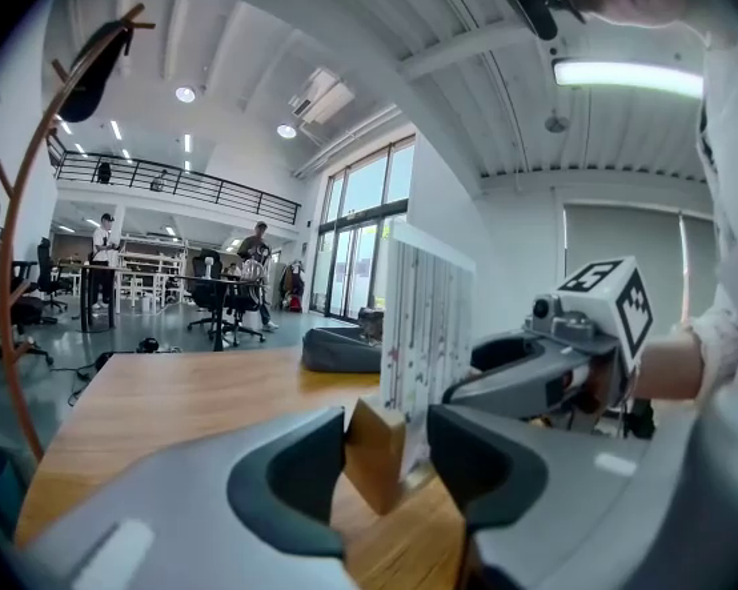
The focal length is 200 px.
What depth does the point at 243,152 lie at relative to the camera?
4.64m

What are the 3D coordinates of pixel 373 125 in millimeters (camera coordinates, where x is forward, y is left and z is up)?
(3853, -49, 3837)

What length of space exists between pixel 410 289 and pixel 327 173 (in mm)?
6531

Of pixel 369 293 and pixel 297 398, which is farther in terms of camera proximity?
pixel 369 293

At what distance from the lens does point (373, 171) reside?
15.013 ft

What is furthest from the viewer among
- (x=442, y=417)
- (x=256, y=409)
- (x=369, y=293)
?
(x=369, y=293)

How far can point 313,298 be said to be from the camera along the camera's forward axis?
17.910ft

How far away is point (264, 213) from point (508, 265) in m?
6.19

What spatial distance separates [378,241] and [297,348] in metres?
3.75

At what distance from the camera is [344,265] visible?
4.88 metres

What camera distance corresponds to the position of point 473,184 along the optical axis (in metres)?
2.29

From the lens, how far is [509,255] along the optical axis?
223.1 centimetres

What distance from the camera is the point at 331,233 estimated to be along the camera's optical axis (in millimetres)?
5255

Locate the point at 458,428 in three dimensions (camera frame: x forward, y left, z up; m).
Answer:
(0.062, -0.034, -0.050)

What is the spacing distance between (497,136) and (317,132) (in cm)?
499.8

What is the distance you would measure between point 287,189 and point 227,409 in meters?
6.87

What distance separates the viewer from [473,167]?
2154 millimetres

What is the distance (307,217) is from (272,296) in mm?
2504

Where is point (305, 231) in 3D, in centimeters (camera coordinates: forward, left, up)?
(558.8, 181.7, 184.1)

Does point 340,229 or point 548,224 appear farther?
point 340,229

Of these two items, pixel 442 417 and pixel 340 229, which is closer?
pixel 442 417

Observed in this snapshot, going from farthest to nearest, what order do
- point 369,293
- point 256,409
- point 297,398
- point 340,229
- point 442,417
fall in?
point 340,229 > point 369,293 > point 297,398 > point 256,409 > point 442,417

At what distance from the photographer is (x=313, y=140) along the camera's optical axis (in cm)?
484.7
